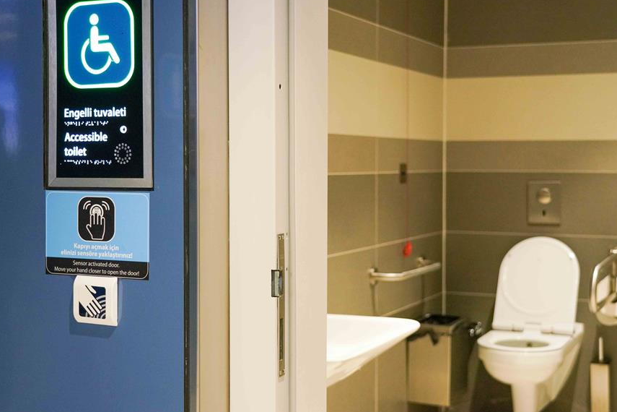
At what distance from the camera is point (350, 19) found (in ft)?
10.9

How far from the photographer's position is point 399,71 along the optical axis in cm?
390

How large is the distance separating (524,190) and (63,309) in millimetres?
3201

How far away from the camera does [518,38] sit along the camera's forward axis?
14.4 ft

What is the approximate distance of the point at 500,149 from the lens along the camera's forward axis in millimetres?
4413

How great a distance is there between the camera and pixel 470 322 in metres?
4.44

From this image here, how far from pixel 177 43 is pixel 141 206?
279mm

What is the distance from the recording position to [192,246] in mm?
1446

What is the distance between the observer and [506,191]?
4.41 m

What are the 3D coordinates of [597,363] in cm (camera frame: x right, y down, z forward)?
(139, 76, 420)

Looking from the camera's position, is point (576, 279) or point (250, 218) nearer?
point (250, 218)

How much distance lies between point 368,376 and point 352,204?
2.43 feet

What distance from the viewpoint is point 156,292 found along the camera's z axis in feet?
4.86

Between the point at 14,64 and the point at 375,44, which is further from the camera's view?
the point at 375,44

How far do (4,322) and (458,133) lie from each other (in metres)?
3.22

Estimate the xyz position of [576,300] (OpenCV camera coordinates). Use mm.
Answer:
(1270, 447, 4129)

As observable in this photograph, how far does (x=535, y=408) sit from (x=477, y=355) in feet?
1.91

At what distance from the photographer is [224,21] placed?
1.47 m

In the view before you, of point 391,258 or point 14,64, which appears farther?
point 391,258

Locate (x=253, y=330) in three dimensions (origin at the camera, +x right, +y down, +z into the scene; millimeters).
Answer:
(-93, 211, 1481)

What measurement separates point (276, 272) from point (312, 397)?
26cm
